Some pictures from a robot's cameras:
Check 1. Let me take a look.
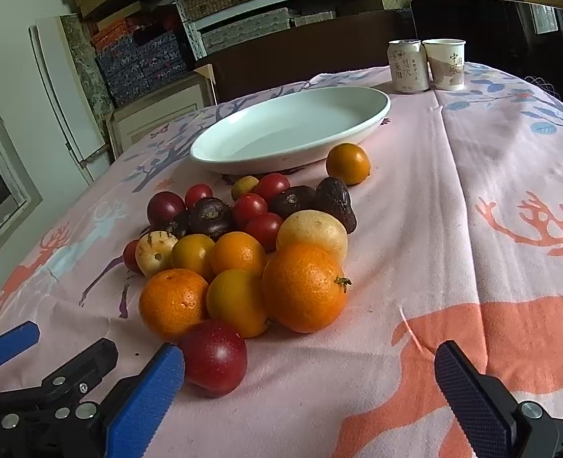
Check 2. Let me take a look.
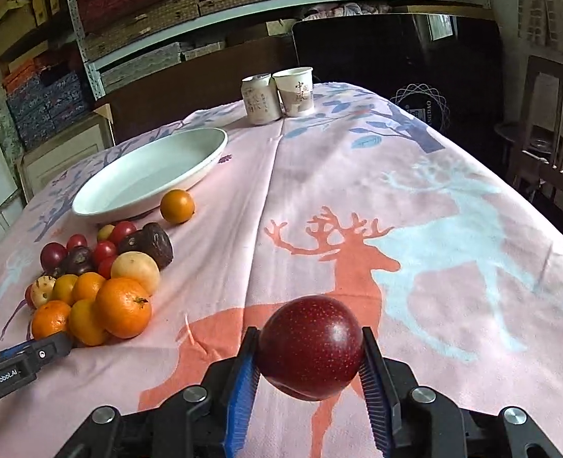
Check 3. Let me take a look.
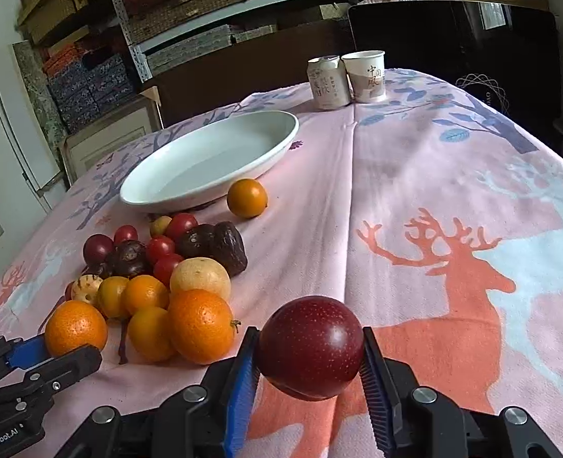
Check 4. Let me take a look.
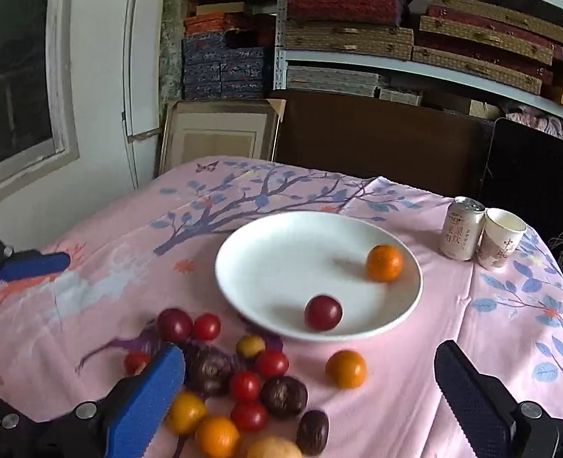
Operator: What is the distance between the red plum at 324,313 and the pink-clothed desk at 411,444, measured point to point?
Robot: about 15.2 cm
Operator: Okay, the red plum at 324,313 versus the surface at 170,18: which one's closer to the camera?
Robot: the red plum at 324,313
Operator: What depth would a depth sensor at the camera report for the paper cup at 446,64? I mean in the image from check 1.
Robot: about 39.7 cm
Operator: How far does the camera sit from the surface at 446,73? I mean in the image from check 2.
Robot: about 110.9 cm
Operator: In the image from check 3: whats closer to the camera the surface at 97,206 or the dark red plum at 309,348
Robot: the dark red plum at 309,348
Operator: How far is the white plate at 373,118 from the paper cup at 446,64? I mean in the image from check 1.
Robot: about 24.7 cm
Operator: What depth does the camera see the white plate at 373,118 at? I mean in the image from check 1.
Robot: about 29.1 cm
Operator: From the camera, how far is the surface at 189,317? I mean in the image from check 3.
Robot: about 17.0 cm
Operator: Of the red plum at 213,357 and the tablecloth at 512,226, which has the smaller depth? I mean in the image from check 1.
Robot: the red plum
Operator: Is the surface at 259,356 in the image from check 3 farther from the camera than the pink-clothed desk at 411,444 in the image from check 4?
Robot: no
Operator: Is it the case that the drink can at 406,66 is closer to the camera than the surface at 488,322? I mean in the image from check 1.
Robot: no
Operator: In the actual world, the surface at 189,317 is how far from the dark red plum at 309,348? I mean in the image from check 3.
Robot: about 9.7 cm
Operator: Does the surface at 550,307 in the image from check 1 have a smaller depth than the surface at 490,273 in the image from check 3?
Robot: yes
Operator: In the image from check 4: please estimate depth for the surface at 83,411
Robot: about 6.4 cm
